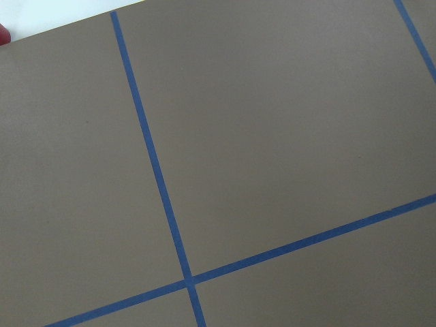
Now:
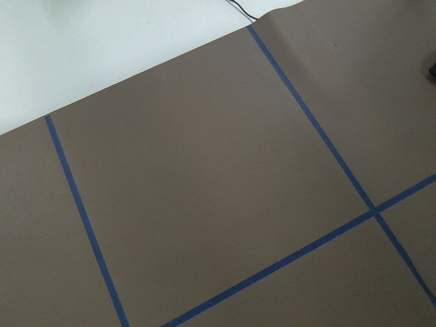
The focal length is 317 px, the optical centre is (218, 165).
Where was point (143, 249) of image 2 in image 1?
[210, 180]
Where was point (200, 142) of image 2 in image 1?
[290, 67]
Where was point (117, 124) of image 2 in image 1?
[193, 33]
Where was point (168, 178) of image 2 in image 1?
[247, 104]
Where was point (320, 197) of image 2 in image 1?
[425, 153]
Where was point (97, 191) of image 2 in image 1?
[163, 107]
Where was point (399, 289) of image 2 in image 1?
out of view
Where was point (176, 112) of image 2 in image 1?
[264, 28]
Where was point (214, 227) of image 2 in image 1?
[295, 168]
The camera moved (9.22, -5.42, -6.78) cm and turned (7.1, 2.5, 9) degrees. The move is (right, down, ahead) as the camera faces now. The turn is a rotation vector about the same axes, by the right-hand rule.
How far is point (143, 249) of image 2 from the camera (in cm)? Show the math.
Match in image 1: (210, 180)
Lens distortion: small
With the camera's turn undone = (210, 180) rotated by (-7.1, -2.5, -9) degrees = (202, 222)
Disparity in x = 202 − 143 = 59 px
Pixels from centre = 202 − 218 = -16 px
Depth = (focal length × move right − pixels from centre × move ahead) ÷ disparity = (317 × 9.22 − (-16) × (-6.78)) ÷ 59 = (2922.74 − 108.48) ÷ 59 = 2814.26 ÷ 59 = 47.7 cm
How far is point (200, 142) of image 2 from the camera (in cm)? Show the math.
Match in image 1: (290, 67)
Lens distortion: small
With the camera's turn undone = (290, 67) rotated by (-7.1, -2.5, -9) degrees = (261, 101)
Disparity in x = 261 − 200 = 61 px
Pixels from centre = 261 − 218 = 43 px
Depth = (focal length × move right − pixels from centre × move ahead) ÷ disparity = (317 × 9.22 − 43 × (-6.78)) ÷ 61 = (2922.74 − (-291.54)) ÷ 61 = 3214.28 ÷ 61 = 52.7 cm
